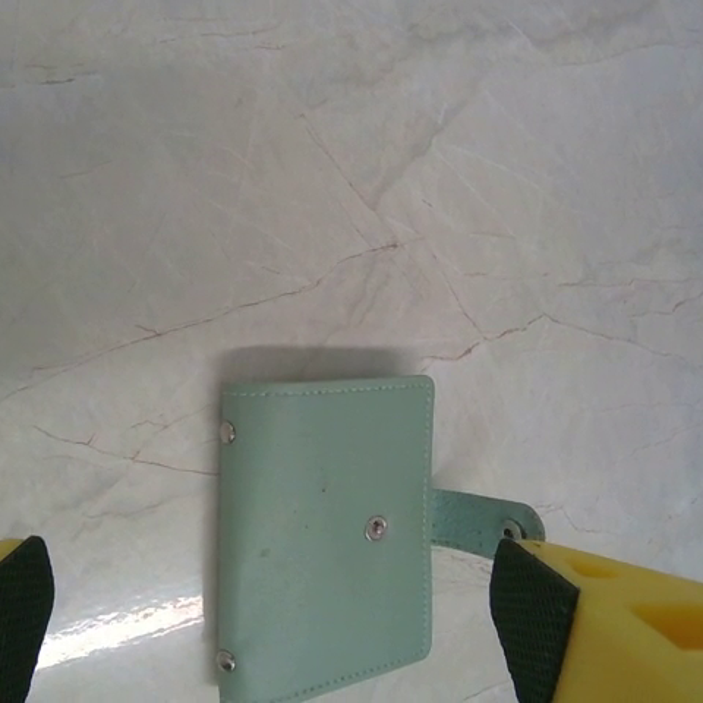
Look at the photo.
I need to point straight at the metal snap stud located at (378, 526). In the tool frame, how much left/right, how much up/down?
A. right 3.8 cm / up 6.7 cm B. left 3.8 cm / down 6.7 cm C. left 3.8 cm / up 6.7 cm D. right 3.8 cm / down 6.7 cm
D
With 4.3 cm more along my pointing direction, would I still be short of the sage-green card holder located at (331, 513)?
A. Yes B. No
A
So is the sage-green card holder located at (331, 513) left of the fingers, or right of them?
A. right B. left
A
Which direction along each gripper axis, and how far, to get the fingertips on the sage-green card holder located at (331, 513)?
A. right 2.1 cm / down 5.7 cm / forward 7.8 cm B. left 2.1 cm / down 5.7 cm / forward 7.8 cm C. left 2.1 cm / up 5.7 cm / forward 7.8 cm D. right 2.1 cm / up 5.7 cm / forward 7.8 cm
A
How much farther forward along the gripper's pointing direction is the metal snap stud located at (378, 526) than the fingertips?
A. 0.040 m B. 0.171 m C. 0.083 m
C
